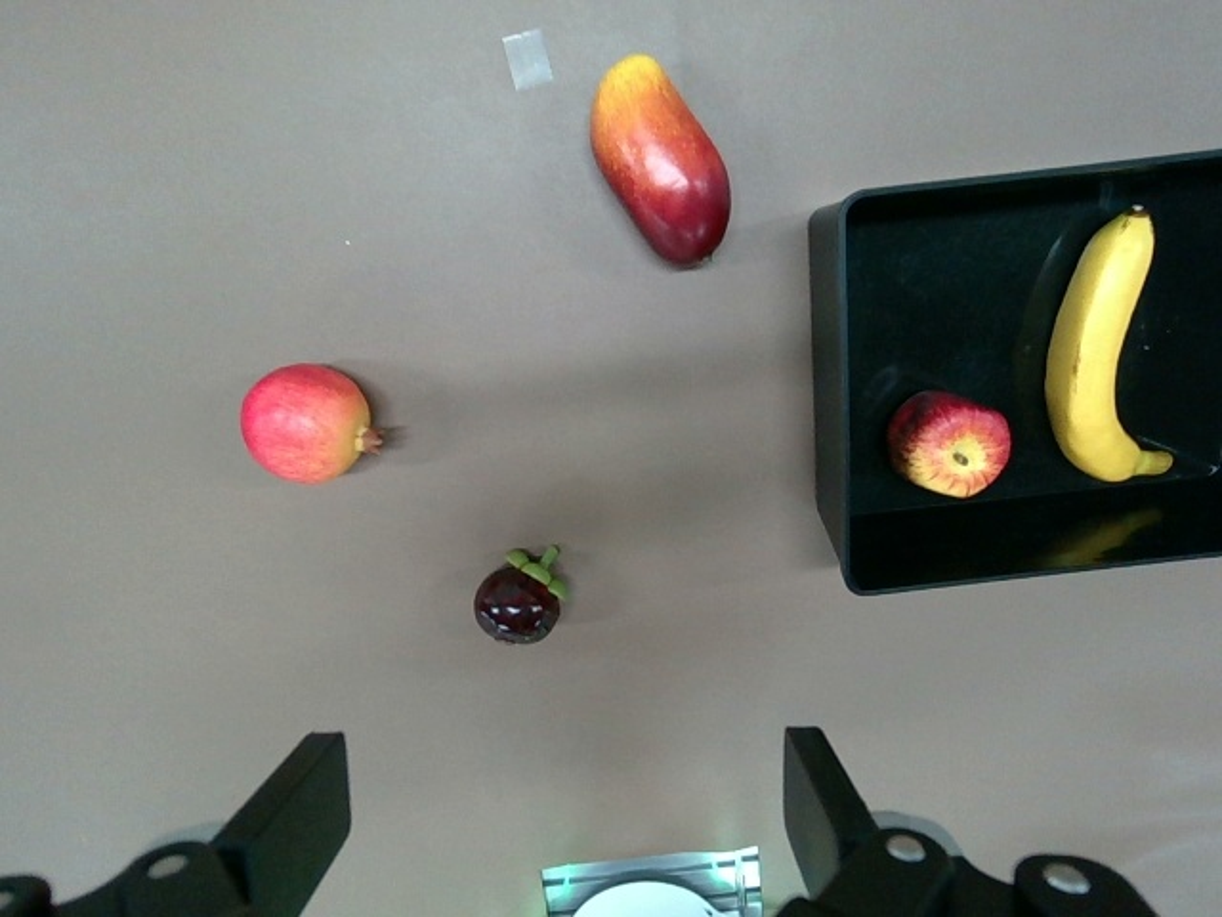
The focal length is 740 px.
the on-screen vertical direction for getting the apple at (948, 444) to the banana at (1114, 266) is up
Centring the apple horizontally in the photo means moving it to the left.
